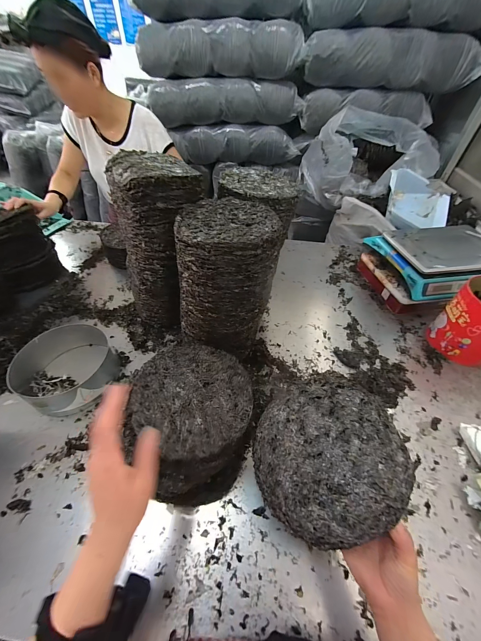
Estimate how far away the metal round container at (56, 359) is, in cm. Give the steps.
Edges: (28, 404), (101, 330)
Actual span ≈ 25.0 cm
Apparent span = √((101 - 28)² + (404 - 330)²) = 104 px
Focal length ≈ 250 px
Distance from the camera = focal length × actual span / apparent span = 250 × 25.0 / 104 = 60.1 cm
